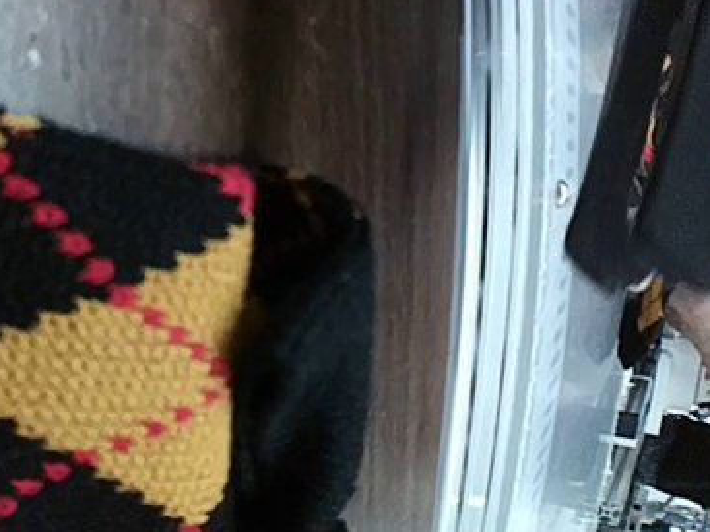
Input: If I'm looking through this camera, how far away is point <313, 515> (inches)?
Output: 3.3
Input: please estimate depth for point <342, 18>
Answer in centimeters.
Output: 10.4
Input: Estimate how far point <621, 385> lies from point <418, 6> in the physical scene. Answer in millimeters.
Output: 574
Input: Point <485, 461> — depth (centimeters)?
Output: 21.2
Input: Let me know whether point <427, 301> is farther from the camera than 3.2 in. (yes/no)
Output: yes
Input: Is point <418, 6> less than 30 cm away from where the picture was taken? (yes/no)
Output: yes
